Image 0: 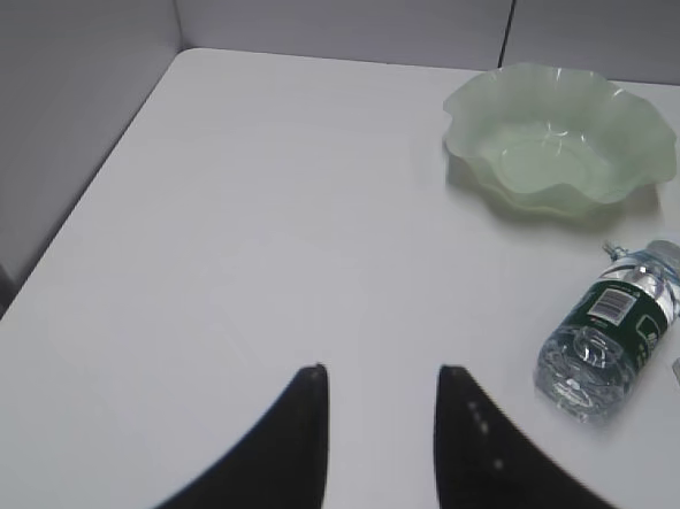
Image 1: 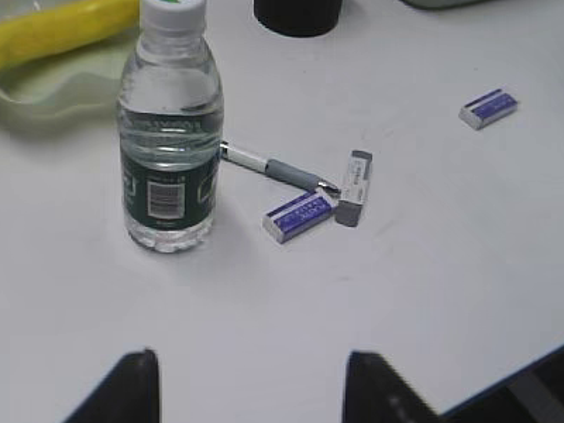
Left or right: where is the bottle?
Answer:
left
